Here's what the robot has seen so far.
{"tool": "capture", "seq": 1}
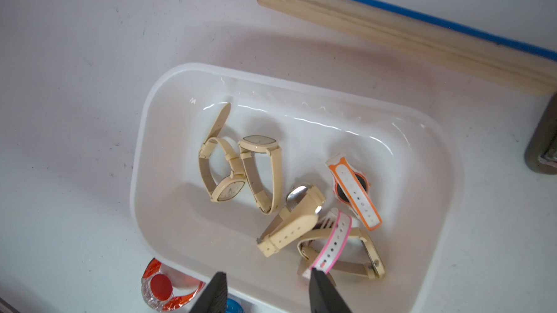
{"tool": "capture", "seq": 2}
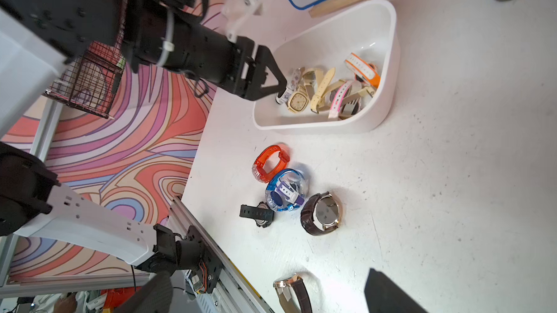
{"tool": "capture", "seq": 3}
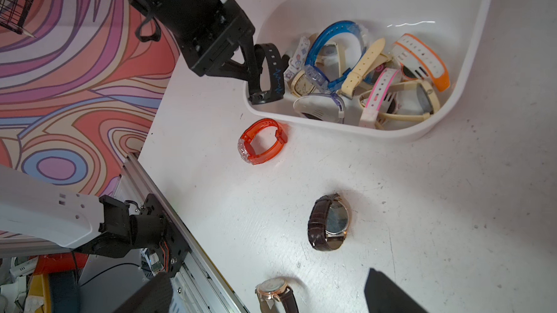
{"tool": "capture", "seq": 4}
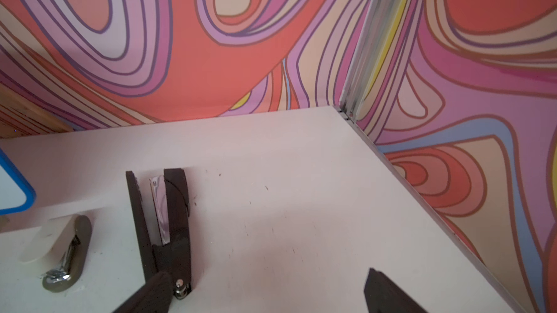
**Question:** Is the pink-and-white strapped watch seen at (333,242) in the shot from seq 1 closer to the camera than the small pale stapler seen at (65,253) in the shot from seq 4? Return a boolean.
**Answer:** True

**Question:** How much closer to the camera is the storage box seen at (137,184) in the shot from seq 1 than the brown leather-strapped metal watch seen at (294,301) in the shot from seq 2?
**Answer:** 4 in.

